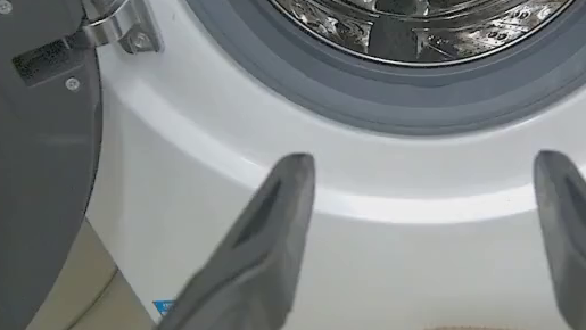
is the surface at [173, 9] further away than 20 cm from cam yes
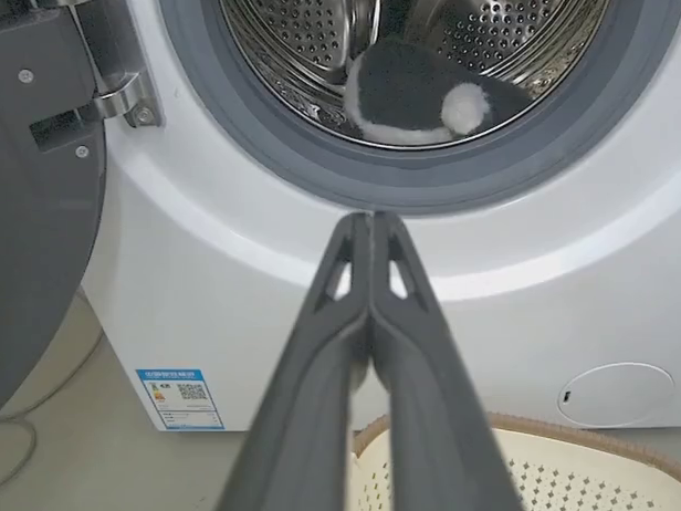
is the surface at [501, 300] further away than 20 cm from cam yes
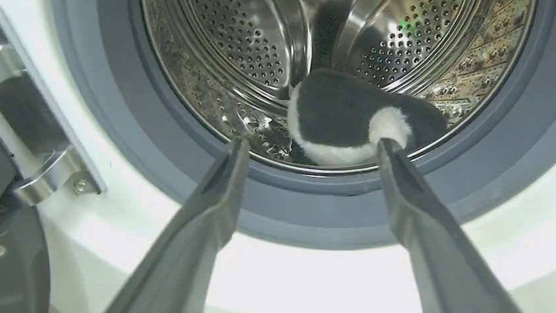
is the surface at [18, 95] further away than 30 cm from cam no
